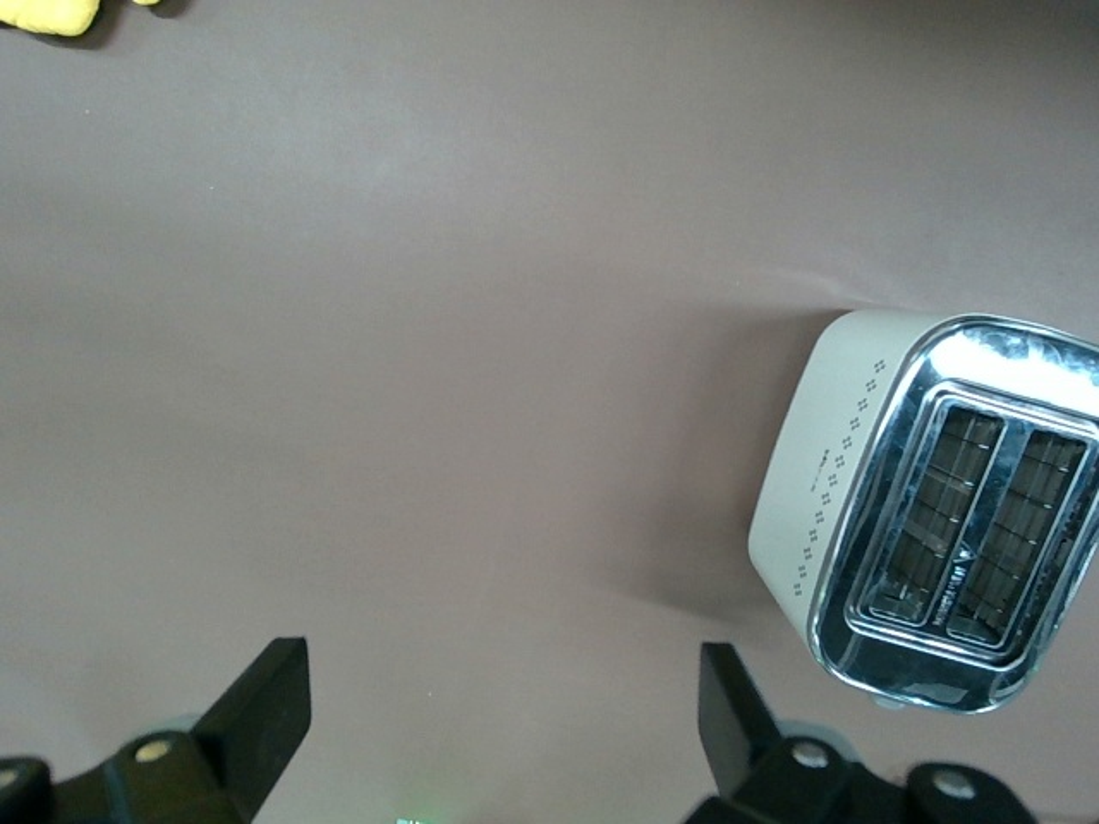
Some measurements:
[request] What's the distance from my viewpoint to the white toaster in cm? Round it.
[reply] 43 cm.
